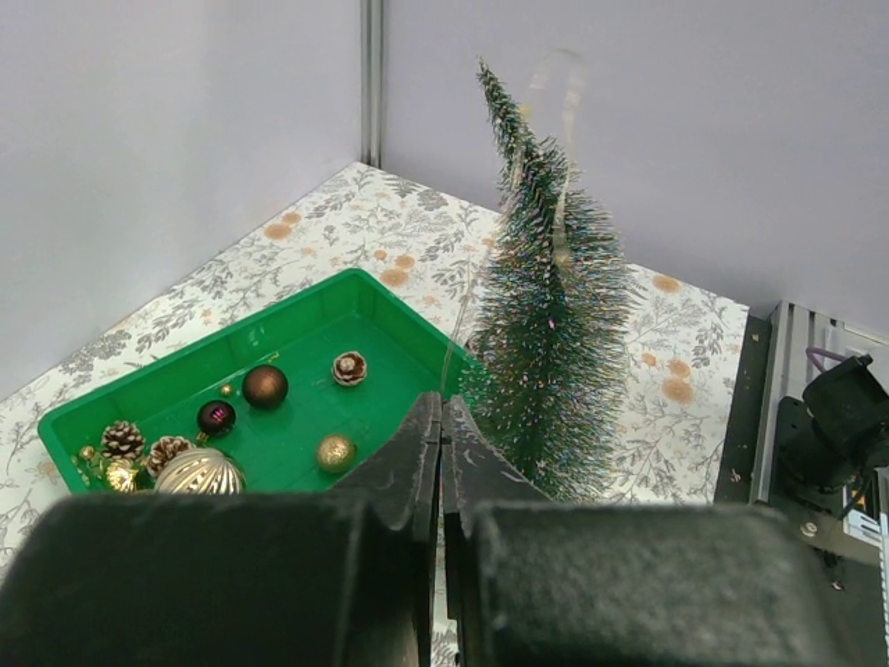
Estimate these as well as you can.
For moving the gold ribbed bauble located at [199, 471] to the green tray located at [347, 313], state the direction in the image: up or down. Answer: up
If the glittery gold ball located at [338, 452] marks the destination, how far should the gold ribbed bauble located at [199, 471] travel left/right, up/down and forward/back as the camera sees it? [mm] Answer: right: 104, up: 3, forward: 68
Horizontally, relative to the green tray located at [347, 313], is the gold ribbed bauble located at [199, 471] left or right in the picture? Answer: left
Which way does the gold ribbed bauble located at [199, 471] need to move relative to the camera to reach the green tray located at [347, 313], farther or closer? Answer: farther
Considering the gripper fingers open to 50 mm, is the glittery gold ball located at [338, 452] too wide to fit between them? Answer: no
